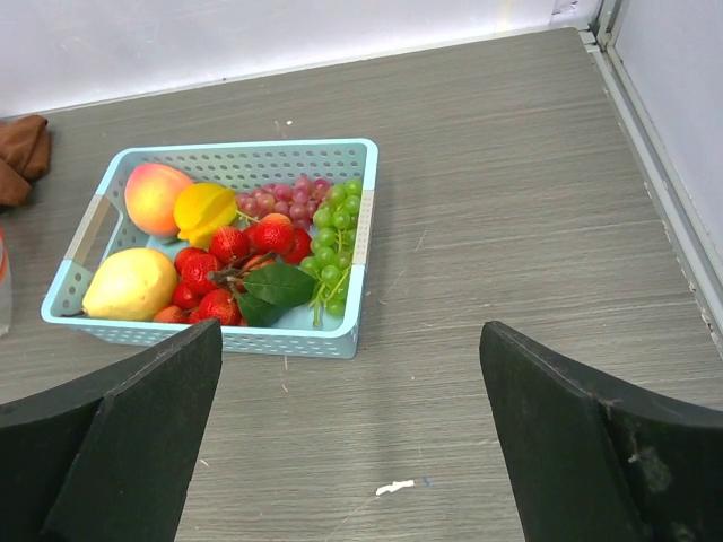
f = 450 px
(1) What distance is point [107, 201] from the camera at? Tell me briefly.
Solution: From the lens, point [107, 201] is about 46.7 centimeters away.
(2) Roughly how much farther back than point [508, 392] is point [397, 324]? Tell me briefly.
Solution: Depth-wise, point [397, 324] exceeds point [508, 392] by 30.6 centimeters.
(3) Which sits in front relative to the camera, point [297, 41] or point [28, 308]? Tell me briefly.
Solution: Of point [297, 41] and point [28, 308], the lower depth value goes to point [28, 308].
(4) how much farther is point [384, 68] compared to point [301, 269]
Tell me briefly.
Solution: Behind point [301, 269], at a greater camera distance, sits point [384, 68], by 16.9 centimeters.
